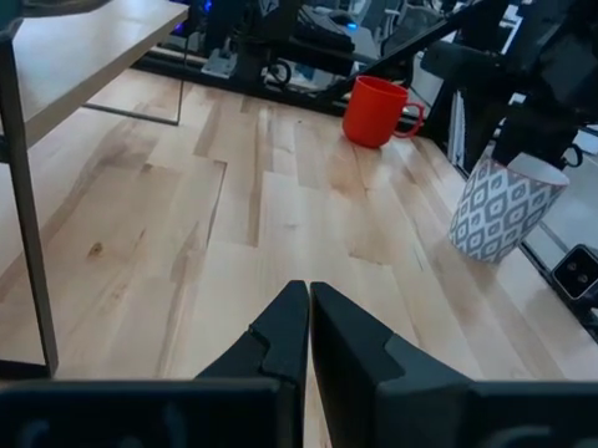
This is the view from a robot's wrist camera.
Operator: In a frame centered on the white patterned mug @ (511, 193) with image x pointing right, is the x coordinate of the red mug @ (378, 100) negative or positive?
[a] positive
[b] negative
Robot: b
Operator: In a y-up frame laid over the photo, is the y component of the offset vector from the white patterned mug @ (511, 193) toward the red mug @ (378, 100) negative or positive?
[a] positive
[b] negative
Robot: a
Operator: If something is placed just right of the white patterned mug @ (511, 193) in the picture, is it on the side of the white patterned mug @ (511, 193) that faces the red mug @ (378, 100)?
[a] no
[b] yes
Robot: a
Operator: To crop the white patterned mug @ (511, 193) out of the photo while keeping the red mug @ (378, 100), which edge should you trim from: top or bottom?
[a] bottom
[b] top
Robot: a
